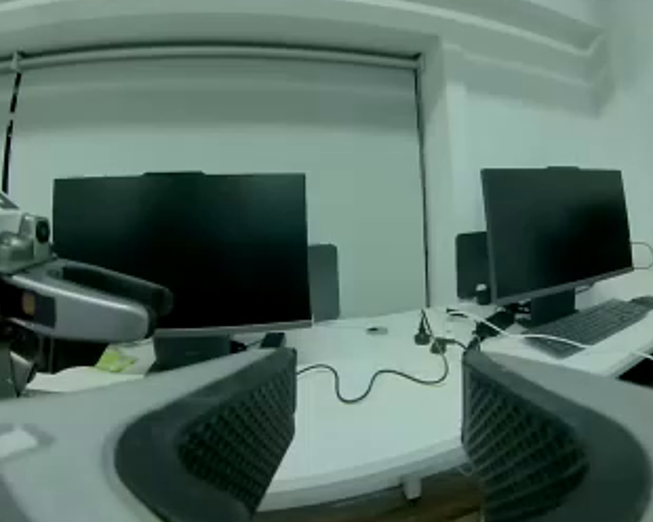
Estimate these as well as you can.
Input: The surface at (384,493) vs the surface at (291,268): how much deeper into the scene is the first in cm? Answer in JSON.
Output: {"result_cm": 44.5}
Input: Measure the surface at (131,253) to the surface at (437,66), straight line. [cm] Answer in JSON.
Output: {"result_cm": 119.0}
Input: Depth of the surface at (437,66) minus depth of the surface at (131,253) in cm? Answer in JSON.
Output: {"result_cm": 44.3}
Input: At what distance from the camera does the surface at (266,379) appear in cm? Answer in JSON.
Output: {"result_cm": 8.9}
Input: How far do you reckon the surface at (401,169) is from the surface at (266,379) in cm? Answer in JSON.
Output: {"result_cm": 125.4}
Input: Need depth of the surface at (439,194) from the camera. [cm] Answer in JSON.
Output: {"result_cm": 116.1}
